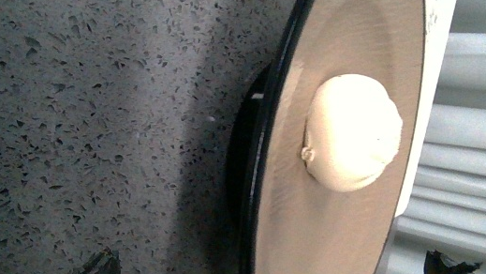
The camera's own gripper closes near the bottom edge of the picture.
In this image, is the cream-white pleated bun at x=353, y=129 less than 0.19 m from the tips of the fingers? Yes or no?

yes

